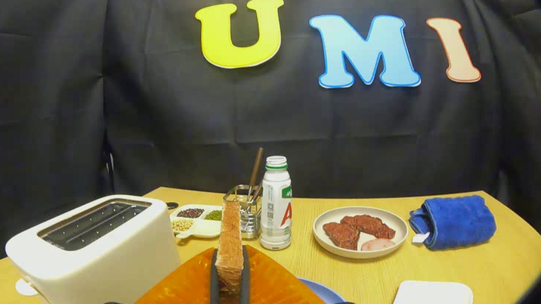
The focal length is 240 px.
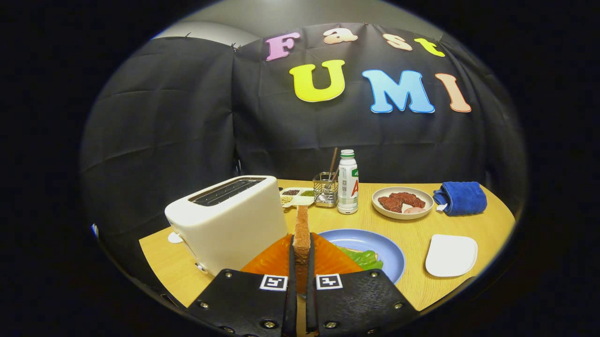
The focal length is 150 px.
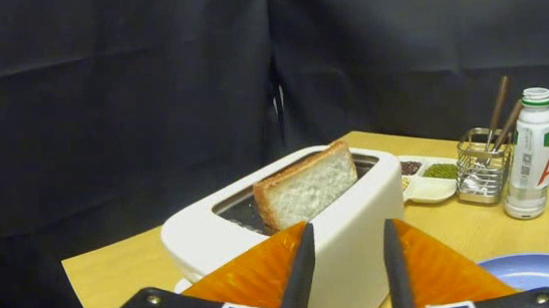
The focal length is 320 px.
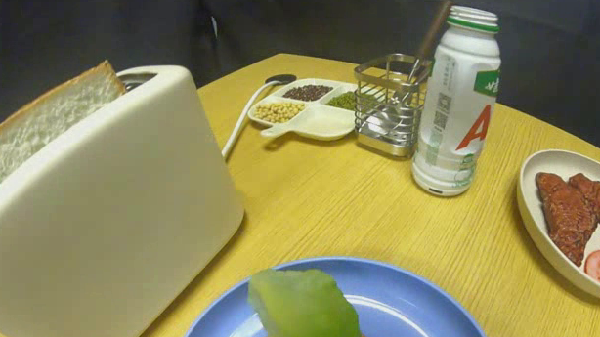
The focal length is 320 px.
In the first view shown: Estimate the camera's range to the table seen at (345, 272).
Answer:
I'd say 0.361 m.
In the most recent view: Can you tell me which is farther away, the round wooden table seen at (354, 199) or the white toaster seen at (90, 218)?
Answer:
The round wooden table is deeper.
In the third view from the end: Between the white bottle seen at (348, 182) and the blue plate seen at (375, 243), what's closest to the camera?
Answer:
The blue plate, it seems.
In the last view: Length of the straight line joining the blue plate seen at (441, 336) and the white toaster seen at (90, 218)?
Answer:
Somewhere around 0.246 m.
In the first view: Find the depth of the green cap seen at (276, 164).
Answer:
Depth: 0.417 m.
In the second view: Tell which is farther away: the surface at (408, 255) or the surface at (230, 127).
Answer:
The surface at (230, 127) is further.
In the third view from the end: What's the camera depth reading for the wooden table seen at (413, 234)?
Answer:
0.271 m, roughly.
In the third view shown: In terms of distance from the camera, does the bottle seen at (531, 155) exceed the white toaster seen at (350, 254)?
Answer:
yes
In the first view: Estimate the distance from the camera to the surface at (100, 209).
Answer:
Roughly 0.248 m from the viewpoint.
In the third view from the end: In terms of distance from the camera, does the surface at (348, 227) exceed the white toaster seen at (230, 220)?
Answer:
yes
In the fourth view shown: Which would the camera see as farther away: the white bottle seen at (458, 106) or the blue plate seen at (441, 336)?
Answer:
That would be the white bottle.
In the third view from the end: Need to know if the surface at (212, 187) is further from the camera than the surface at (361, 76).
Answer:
no
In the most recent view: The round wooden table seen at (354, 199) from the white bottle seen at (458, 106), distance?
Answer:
Estimated: 0.146 m.
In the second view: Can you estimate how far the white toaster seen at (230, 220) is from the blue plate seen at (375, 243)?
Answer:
Roughly 0.281 m in a straight line.
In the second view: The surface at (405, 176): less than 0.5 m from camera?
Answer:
no
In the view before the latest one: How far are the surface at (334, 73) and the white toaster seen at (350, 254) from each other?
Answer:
My estimate is 0.726 m.
